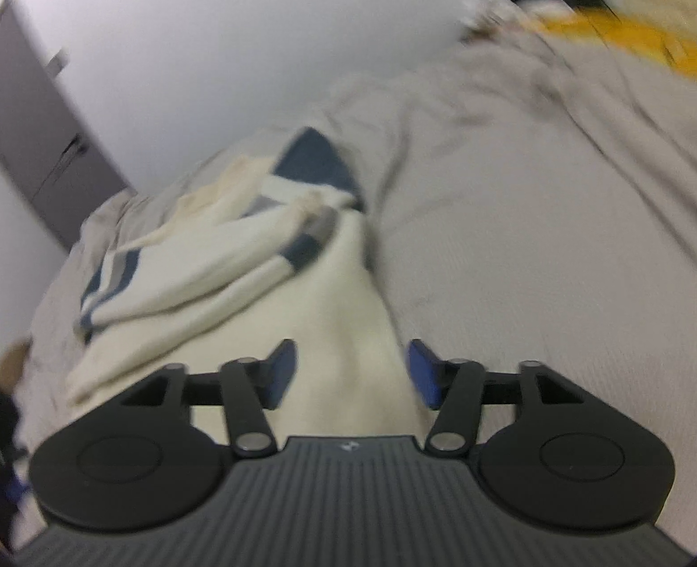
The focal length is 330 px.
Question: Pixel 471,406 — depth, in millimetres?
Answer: 70

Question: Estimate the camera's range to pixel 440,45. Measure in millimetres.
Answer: 863

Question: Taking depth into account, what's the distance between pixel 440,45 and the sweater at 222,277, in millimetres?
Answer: 1052

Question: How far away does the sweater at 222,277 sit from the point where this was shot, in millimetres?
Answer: 303

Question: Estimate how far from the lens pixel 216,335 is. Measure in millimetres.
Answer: 285

